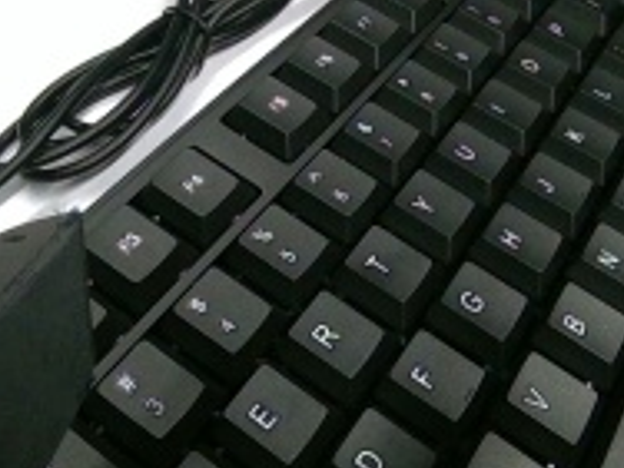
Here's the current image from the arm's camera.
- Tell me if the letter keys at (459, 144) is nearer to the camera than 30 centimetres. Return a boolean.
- true
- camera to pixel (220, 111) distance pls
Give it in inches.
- 6.4 inches
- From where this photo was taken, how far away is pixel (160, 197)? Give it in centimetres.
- 14.4 centimetres
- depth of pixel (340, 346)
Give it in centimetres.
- 13.1 centimetres
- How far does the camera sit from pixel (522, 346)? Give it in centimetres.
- 14.3 centimetres
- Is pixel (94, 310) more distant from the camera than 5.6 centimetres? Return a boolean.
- true
